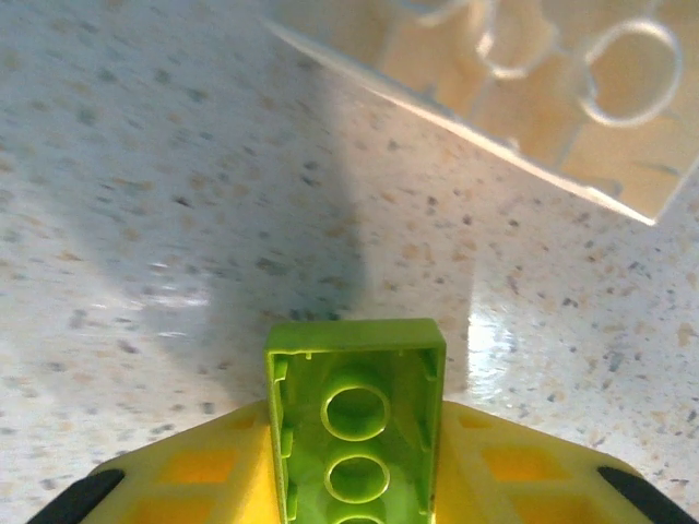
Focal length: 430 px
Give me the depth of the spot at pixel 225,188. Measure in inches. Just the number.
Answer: 3.3
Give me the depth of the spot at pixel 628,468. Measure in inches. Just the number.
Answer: 2.5
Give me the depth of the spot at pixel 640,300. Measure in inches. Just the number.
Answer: 3.7
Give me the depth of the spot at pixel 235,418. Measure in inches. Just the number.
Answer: 3.2
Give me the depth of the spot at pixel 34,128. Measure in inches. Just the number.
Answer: 3.1
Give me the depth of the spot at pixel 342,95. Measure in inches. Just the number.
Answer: 3.1
